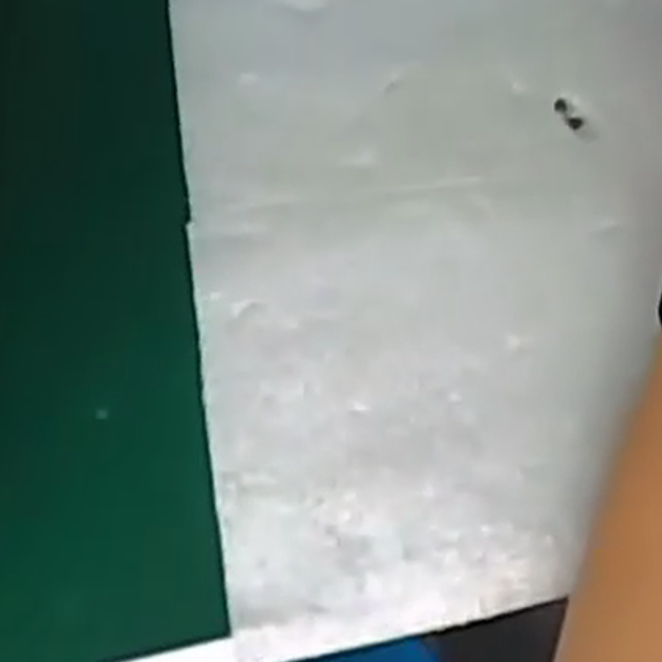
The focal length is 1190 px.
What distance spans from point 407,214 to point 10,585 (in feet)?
0.521

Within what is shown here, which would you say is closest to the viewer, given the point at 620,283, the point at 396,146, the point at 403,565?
the point at 403,565

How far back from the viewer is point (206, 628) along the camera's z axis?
0.329m

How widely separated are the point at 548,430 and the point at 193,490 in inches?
3.97

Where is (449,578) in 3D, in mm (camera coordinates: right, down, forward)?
(32, 65, 328)

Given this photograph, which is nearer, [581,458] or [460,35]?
[581,458]

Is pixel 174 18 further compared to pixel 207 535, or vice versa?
pixel 174 18

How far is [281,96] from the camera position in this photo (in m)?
0.424

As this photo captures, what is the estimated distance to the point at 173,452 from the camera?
13.97 inches

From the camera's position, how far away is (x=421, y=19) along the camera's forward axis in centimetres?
44.5

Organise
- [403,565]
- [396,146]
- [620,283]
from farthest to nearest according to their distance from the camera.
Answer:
1. [396,146]
2. [620,283]
3. [403,565]

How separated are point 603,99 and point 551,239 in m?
0.067

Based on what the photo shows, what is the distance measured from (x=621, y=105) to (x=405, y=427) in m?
0.152

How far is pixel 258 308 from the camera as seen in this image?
0.373 metres

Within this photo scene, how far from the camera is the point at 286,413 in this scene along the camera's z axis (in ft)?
1.164

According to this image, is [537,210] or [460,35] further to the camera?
[460,35]

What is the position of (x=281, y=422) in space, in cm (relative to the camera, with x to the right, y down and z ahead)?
(-1.3, 2.6, 35.4)

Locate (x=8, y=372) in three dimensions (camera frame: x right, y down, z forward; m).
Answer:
(-0.096, 0.011, 0.379)

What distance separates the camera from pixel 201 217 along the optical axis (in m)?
0.395

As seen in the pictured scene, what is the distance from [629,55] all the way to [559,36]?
2.8 cm

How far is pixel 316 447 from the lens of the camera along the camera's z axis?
13.68 inches

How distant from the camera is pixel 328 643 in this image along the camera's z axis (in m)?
0.324

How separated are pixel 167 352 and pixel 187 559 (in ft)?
0.213
